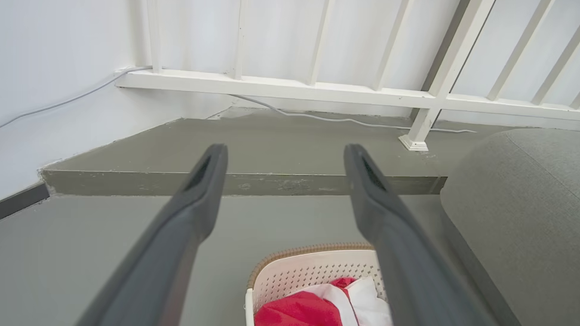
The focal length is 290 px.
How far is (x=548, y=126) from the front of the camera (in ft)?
3.611

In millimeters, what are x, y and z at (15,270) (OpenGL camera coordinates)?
(-510, -203, -514)

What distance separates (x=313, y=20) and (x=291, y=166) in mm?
476

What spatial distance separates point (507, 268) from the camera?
539 millimetres

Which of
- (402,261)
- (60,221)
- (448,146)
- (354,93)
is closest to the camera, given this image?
(402,261)

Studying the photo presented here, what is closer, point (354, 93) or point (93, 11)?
point (93, 11)

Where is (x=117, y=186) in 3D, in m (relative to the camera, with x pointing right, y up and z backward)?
(-0.405, -0.056, -0.670)

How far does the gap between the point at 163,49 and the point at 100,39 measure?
159 mm

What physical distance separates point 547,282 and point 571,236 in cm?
8.3

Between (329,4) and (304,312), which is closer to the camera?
(304,312)

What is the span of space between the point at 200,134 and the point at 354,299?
568 mm

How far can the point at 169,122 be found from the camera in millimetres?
834

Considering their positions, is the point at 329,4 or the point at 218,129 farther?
the point at 218,129

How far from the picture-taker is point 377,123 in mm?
1045

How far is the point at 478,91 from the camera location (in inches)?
43.10

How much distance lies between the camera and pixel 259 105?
993mm

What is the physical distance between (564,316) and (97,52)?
936mm

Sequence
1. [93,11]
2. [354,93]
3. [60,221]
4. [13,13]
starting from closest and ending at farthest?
[13,13]
[93,11]
[60,221]
[354,93]

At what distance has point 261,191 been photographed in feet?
2.502

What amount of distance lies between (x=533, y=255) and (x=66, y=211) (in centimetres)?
91.0

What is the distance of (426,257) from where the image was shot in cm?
6.6

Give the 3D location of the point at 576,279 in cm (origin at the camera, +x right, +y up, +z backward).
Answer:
(41.2, -16.9, -43.0)

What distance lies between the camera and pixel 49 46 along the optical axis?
0.490 m
